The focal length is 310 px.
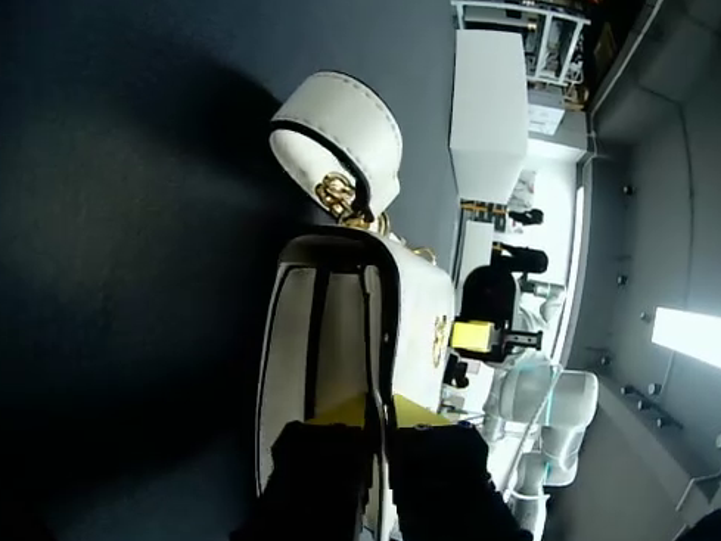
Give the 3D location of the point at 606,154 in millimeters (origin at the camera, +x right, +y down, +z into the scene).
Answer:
(3961, -1986, 3655)

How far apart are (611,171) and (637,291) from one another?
2.018m

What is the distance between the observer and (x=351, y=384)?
0.106 m

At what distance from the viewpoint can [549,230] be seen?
4.737 meters

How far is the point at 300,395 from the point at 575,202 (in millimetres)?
6020

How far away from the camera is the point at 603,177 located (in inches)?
150.24

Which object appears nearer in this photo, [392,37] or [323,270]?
[323,270]

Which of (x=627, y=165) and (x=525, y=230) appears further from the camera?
(x=525, y=230)

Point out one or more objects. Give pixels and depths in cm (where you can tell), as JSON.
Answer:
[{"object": "bag", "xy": [336, 319], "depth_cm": 11.2}, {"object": "gold chain", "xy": [335, 195]}]

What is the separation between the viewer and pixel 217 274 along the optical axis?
8.6cm

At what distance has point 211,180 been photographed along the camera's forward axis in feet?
0.255

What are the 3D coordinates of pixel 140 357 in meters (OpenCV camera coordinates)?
(-0.055, 0.021, 0.061)

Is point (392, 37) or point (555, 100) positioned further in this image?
point (555, 100)

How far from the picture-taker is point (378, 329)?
0.344 ft

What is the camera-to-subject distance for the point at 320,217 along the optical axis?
0.140 m

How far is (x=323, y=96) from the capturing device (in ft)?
0.253

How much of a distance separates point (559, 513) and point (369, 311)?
20.075 feet

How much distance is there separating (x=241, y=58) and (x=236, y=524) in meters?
0.175
